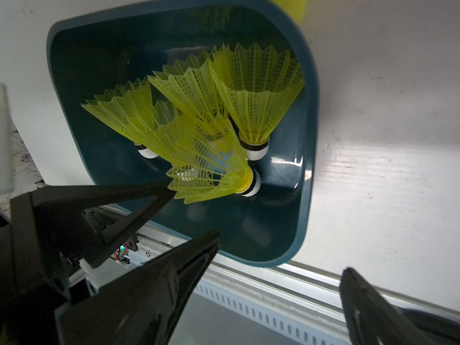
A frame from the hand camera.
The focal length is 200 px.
camera range to the yellow-green shuttlecock seen at (265, 94) (mm) ... 113
vertical error from the tool axis to the yellow-green shuttlecock seen at (265, 94), wrist view (mm) ... 69 up
the yellow-green shuttlecock seen at (265, 94) lateral position vs fingertips (mm) ... 7 right
